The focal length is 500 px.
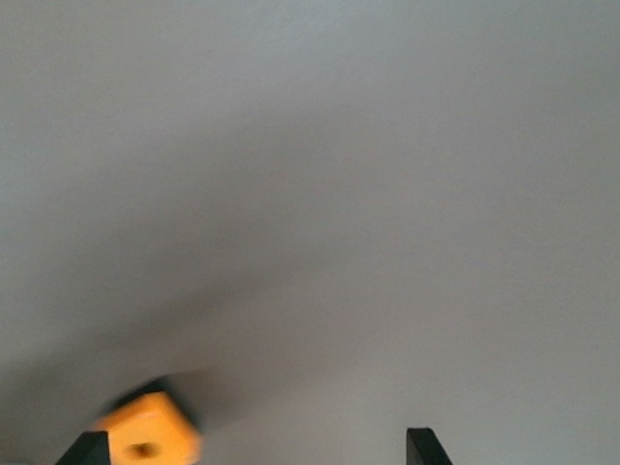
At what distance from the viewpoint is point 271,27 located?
1.468 ft

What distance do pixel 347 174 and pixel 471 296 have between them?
7.59 inches

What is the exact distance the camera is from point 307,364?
0.556 meters

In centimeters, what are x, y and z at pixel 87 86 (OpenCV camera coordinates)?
(-20.0, -13.2, 44.9)

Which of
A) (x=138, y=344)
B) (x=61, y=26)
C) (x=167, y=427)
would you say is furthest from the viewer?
(x=138, y=344)

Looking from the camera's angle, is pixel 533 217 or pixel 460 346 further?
pixel 460 346

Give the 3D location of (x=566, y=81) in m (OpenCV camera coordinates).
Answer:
(0.239, -0.142, 0.482)

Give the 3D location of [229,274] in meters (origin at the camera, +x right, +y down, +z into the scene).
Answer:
(-0.083, 0.044, 0.515)

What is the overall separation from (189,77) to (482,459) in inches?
21.86

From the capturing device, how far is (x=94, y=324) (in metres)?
0.520

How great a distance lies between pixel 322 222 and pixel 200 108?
0.524 feet

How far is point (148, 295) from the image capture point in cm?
51.5

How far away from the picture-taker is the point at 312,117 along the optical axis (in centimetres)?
47.4

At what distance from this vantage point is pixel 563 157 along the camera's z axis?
505mm

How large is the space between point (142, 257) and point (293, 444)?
0.937 feet

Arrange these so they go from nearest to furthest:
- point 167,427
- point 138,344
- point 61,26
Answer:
point 61,26 → point 167,427 → point 138,344

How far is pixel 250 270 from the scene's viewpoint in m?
0.516

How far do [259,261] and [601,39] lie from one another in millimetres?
381

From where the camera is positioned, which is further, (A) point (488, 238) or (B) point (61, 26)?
(A) point (488, 238)

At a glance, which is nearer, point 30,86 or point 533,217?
point 30,86

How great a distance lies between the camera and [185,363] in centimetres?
54.3

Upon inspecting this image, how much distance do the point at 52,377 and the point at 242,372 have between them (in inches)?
8.23

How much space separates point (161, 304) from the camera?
0.520m
